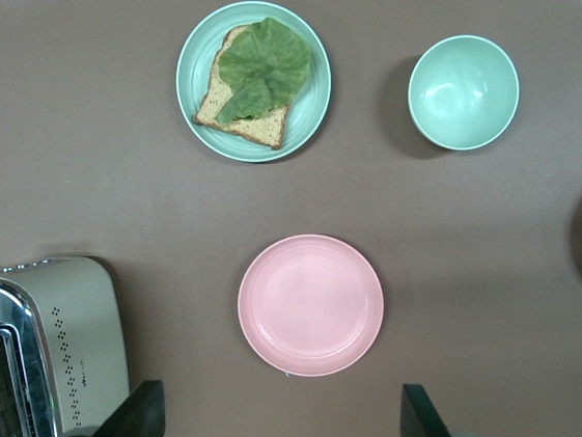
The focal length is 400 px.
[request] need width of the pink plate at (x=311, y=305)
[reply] Best guess: 200 mm.
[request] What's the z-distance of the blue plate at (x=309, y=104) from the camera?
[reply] I'd estimate 526 mm.
